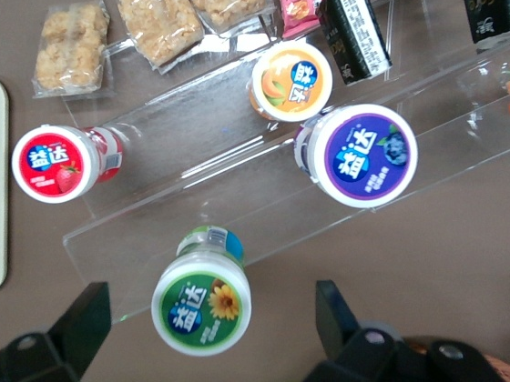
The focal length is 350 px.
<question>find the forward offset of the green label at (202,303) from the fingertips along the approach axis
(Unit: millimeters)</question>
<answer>31 millimeters.</answer>
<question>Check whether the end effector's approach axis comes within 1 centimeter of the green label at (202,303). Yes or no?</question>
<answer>No.</answer>
